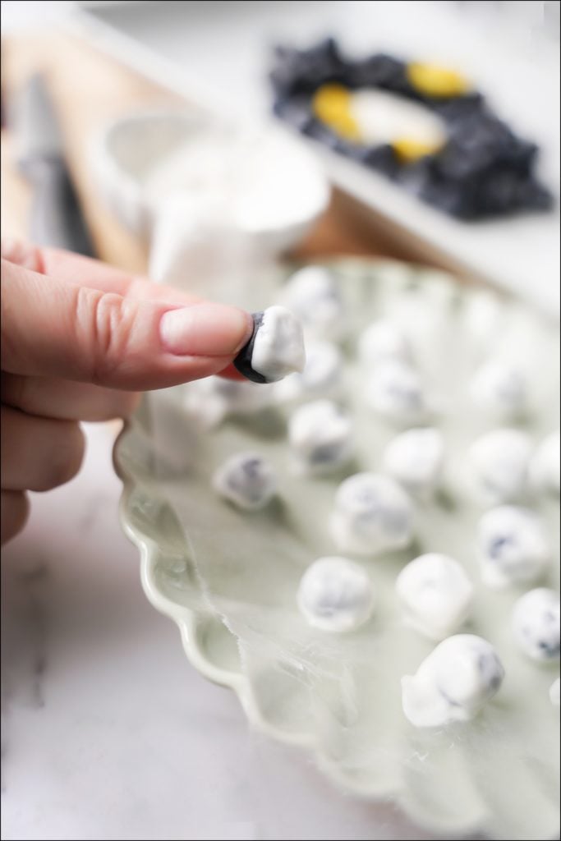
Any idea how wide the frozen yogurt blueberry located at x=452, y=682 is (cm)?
1.5
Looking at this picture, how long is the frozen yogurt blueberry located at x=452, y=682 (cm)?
2.2
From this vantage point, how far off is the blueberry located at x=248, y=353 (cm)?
23.5
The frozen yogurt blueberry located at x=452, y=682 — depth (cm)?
25.2
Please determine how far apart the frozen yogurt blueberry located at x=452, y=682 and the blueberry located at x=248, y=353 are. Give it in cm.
7.8
